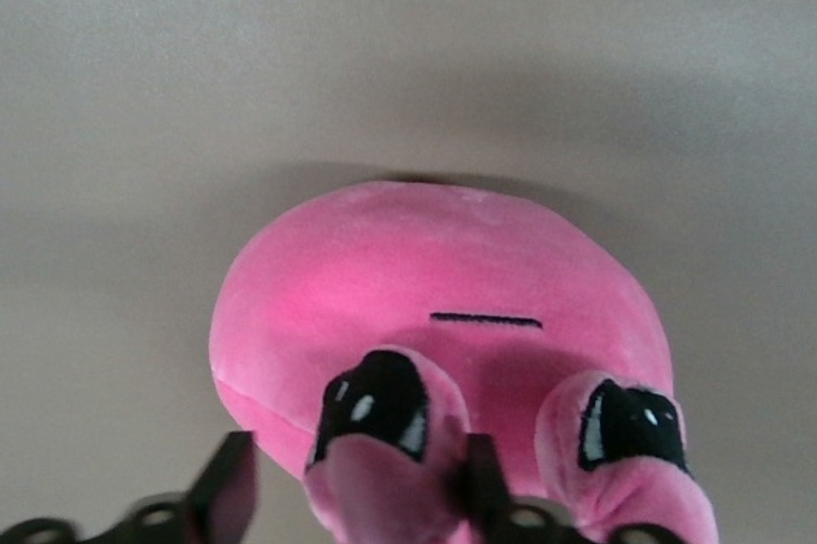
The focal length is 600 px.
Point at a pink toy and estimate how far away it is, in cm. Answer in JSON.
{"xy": [396, 320], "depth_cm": 18.9}
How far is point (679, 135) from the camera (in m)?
0.291
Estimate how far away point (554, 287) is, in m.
0.189
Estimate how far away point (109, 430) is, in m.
0.343
